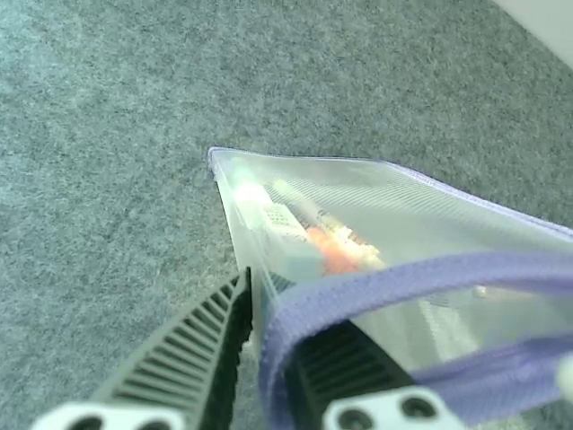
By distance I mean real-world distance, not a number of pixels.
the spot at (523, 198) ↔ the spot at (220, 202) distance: 267 millimetres
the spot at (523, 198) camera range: 360 millimetres
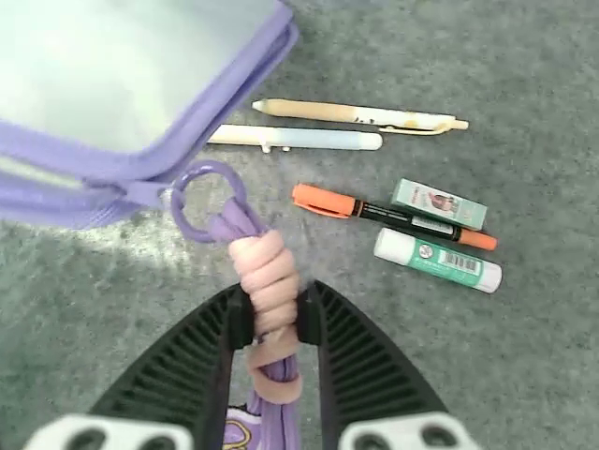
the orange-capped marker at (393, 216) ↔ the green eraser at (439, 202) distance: 30 millimetres
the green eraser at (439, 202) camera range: 270 millimetres
